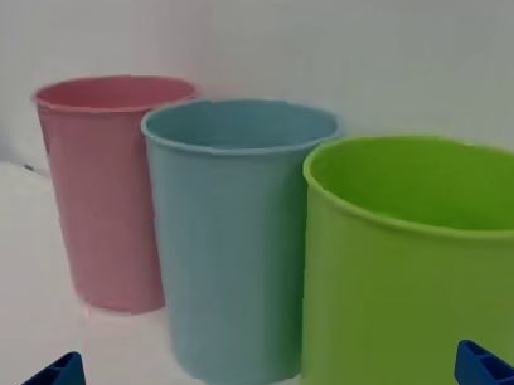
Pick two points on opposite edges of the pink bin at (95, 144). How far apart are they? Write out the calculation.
Actual span ≈ 25.3 cm
Edge pixels: (83, 297), (117, 76)
Span in the image = sqrt((117 - 83)^2 + (297 - 76)^2) = 224 px
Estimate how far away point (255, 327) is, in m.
0.408
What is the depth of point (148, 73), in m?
0.599
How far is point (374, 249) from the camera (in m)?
0.257
